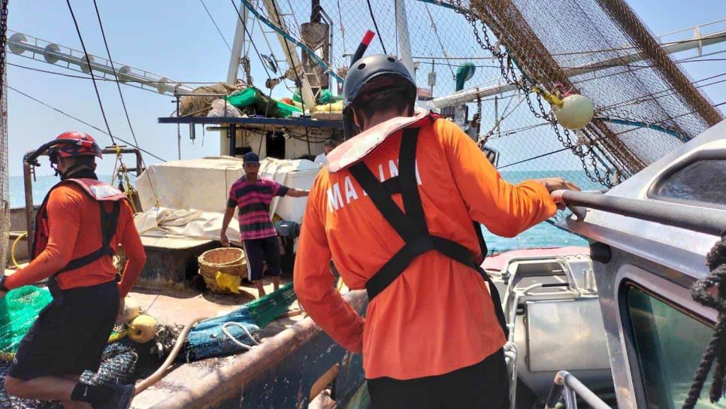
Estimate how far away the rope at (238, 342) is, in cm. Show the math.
Edges: (227, 321), (251, 349)
True span ≈ 30.3 cm
Apparent span = √((251 - 227)² + (349 - 321)²) = 37 px
Focal length ≈ 500 px
Depth = focal length × true span / apparent span = 500 × 30.3 / 37 = 409.5 cm
